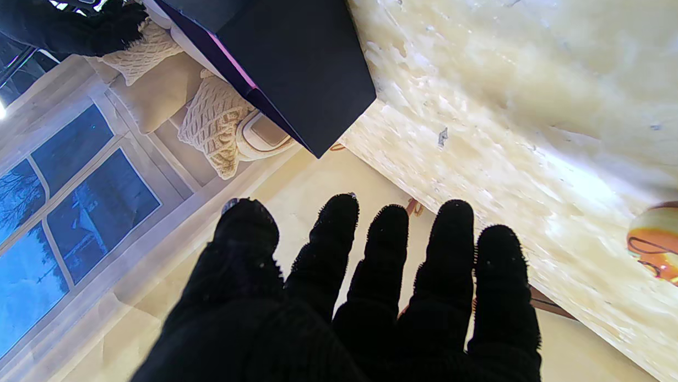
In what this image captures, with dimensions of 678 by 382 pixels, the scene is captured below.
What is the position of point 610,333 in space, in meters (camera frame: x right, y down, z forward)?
(0.280, 0.147, 0.302)

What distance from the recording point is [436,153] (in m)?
0.268

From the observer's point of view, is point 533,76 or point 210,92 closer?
point 533,76

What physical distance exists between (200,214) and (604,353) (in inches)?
24.49

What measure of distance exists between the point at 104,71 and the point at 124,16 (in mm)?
810

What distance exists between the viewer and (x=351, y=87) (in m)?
0.233

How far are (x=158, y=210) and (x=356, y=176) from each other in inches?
15.21

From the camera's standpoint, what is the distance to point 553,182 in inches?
7.02

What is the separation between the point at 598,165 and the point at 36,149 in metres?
1.171

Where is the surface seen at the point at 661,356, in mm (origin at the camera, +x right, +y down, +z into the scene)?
(287, 148, 258)

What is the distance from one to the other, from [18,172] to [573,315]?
123.3 centimetres

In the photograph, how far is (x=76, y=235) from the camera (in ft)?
2.012

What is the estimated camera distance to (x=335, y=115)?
0.238 m

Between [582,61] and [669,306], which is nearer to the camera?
[582,61]

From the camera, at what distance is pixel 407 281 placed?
0.461 metres

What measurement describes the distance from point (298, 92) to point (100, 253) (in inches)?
23.87

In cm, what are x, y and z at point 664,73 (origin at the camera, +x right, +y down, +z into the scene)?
(10.2, -3.7, 9.2)

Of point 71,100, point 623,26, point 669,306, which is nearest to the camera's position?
point 623,26

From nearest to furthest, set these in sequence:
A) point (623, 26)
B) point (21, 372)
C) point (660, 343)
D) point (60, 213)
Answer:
point (623, 26), point (660, 343), point (21, 372), point (60, 213)

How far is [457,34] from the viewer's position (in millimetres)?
143

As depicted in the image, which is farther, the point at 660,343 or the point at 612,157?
the point at 660,343

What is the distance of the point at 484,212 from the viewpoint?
29.4 cm

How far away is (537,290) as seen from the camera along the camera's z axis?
1.187 ft
